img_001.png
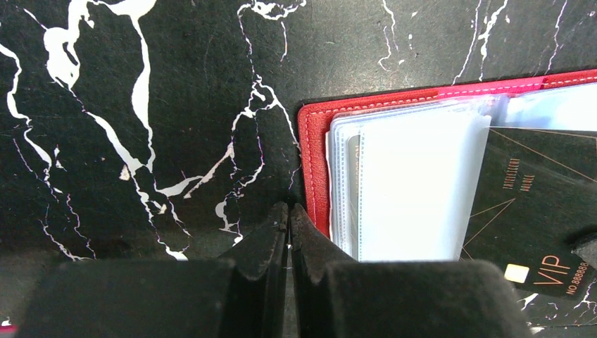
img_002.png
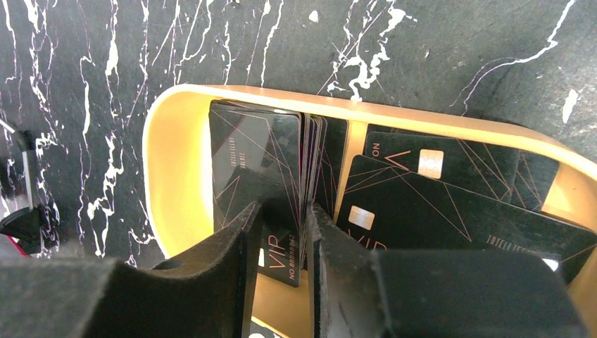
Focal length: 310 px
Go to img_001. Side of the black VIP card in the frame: right.
